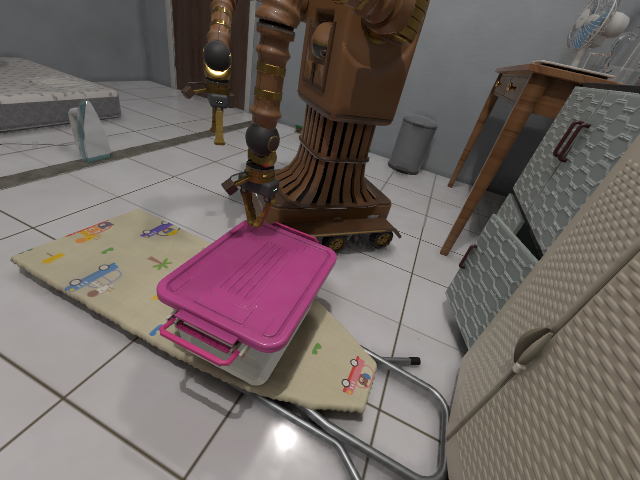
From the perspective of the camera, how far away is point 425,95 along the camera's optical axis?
2137 millimetres

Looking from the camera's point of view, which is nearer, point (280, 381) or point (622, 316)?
point (622, 316)

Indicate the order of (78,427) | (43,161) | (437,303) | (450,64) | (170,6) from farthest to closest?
1. (170,6)
2. (450,64)
3. (43,161)
4. (437,303)
5. (78,427)

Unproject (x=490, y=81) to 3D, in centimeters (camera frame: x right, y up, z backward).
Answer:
(113.1, 105.2, -195.9)

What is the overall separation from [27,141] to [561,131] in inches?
86.23

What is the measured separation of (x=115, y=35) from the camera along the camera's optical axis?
101.10 inches

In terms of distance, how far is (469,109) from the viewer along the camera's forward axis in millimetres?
2074

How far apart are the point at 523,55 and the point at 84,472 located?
264.2 cm

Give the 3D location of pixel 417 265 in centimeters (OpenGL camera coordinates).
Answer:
(40.9, -10.7, -124.0)

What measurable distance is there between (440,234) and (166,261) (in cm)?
125.2

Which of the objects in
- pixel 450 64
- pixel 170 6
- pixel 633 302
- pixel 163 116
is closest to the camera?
pixel 633 302

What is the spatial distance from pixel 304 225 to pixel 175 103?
216.1 cm

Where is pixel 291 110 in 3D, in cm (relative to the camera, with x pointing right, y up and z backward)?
(-24.8, 112.7, -257.1)

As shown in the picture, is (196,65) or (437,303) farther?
(196,65)

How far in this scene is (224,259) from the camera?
65.5 cm

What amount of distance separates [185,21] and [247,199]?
2.773 meters

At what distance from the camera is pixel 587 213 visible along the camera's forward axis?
1.668ft

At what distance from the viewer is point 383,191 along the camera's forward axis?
1.834 m

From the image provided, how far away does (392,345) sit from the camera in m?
0.870

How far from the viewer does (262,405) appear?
0.660 m

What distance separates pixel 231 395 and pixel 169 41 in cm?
319.7

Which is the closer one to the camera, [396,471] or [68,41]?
[396,471]

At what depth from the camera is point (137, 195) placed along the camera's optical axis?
124.7 centimetres
